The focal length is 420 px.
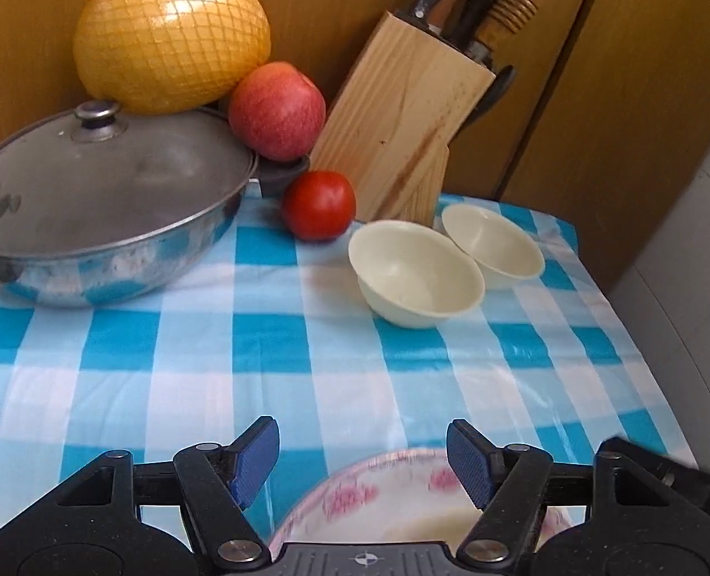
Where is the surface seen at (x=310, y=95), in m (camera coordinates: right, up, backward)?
(-0.035, 0.151, -0.303)

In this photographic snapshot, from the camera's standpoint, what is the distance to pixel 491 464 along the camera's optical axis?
3.86 inches

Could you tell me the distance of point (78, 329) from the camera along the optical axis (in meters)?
0.257

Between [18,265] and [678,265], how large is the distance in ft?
2.842

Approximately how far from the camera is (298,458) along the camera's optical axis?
234 mm

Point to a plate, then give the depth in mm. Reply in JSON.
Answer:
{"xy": [367, 490], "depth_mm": 186}

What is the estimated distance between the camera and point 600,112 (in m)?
0.449

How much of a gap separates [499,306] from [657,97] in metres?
0.407

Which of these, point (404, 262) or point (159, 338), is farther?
point (404, 262)

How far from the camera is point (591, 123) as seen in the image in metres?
0.462

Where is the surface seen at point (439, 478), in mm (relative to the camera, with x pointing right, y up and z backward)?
(44, -99, -200)

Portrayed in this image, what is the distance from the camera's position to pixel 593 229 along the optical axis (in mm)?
604

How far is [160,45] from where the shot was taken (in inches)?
9.11

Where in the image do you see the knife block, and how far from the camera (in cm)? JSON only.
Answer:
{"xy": [401, 137], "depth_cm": 37.1}

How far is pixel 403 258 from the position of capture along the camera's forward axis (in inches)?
14.50

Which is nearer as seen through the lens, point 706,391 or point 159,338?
point 159,338

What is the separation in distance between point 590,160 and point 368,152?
343 mm

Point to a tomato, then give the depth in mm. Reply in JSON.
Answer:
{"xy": [318, 206], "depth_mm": 358}

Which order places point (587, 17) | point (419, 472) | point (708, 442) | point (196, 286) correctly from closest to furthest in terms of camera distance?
1. point (419, 472)
2. point (196, 286)
3. point (587, 17)
4. point (708, 442)

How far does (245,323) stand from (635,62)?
55.3 cm
